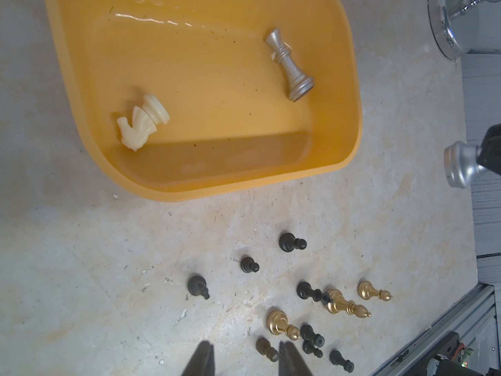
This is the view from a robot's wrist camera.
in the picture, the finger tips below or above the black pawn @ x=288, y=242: below
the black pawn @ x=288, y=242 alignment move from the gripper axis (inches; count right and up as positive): [2.2, -2.2]
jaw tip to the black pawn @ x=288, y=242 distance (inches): 6.9
